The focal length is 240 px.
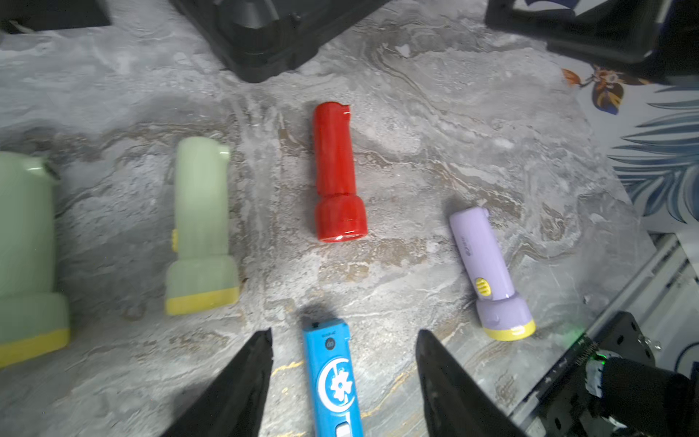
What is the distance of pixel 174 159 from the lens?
0.675ft

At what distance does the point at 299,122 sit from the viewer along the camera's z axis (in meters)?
0.246

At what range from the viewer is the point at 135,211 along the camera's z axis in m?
0.191

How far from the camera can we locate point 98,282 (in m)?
0.176

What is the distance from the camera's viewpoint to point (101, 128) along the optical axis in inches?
7.66

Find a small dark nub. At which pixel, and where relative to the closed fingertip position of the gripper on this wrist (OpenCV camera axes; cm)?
(331, 343), offset (-1.0, 4.8, 9.2)

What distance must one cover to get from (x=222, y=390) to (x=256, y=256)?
0.488ft

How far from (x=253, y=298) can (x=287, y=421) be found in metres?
0.094

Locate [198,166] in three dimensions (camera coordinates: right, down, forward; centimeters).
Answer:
(-10.9, -2.8, 18.1)

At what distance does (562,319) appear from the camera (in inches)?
11.83

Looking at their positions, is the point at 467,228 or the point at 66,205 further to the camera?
the point at 467,228

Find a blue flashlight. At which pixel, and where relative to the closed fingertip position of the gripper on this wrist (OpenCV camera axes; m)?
[333, 378], offset (-0.008, 0.069, 0.086)

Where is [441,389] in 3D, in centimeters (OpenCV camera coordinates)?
(2.9, 5.1, 7.3)

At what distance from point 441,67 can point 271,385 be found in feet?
1.238

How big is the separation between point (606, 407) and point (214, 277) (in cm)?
42.1

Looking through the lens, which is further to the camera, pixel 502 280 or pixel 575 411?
pixel 575 411

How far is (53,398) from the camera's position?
0.158 metres

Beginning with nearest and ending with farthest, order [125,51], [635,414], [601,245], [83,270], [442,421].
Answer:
[442,421] < [83,270] < [125,51] < [635,414] < [601,245]

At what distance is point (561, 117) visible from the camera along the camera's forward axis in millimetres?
378

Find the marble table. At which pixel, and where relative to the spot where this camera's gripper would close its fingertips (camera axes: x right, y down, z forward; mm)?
(472, 132), offset (165, -140, 219)
